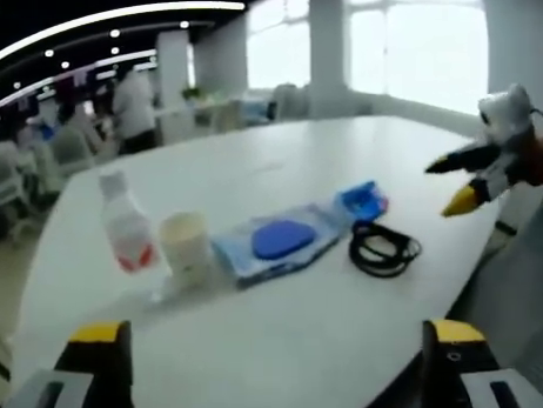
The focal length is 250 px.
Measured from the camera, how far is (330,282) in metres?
0.319

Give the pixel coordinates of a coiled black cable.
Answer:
[384,249]

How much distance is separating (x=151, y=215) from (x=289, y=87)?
2.635 m

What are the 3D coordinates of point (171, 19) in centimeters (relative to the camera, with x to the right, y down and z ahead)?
(-216.1, -404.6, 399.8)

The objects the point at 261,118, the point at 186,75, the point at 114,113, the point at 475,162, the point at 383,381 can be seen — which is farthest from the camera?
the point at 186,75

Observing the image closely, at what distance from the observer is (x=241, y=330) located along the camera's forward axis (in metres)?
0.255

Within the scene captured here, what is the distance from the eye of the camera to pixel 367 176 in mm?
658

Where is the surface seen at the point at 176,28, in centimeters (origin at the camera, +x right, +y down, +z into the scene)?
(-222.7, -419.7, 454.9)

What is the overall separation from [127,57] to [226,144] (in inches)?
227.81

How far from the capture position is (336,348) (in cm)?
22.8

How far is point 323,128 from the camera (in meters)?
1.294

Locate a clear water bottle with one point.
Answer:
(126, 225)

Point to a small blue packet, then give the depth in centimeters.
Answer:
(363, 198), 48.6 centimeters

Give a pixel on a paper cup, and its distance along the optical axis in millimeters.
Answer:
(187, 253), 293 millimeters

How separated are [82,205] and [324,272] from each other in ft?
2.186

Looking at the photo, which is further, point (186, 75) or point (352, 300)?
point (186, 75)

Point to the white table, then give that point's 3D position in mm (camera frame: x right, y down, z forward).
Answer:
[275, 379], at (4, 170, 200)

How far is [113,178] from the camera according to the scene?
0.225 m

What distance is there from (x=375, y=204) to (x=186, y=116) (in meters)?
3.030

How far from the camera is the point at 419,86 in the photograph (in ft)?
6.731

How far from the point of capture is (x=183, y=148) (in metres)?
1.011

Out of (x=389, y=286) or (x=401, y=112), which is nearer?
(x=389, y=286)
